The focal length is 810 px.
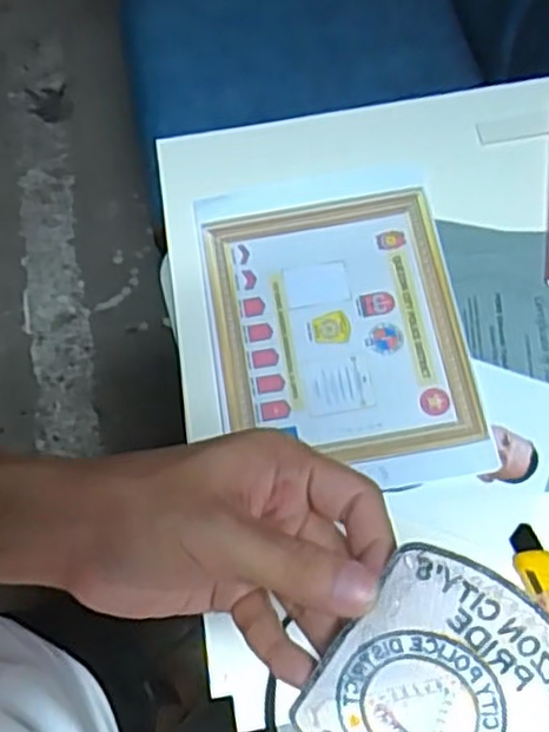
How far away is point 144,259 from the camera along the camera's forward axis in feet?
5.193

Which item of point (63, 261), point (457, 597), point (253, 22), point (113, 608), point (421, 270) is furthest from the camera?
point (63, 261)

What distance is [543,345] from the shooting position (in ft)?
2.215

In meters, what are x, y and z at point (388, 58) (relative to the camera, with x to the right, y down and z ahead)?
(0.169, -0.455, 1.203)

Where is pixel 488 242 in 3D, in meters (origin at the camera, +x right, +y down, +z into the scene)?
(0.192, -0.111, 0.718)

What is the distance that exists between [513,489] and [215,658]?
10.36 inches

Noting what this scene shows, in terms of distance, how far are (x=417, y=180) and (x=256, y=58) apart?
568 millimetres

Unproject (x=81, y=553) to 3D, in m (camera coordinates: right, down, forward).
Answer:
(-0.070, 0.068, 0.294)

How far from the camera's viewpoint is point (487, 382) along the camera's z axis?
0.665m

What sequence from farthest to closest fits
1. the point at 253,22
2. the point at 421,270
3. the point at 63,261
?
1. the point at 63,261
2. the point at 253,22
3. the point at 421,270

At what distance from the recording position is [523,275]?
69.9 centimetres

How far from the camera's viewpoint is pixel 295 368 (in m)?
0.679

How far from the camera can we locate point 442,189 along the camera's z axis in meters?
0.737

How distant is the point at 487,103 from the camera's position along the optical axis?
0.771 metres

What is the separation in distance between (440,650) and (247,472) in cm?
9.4

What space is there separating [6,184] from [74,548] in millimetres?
1596

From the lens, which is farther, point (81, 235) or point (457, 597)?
point (81, 235)

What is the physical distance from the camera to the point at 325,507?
307 mm

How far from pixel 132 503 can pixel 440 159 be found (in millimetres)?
560

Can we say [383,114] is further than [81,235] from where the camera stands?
No

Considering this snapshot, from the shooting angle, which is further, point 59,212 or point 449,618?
point 59,212

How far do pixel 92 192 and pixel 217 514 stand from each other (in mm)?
1496

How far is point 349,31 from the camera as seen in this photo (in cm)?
120.0
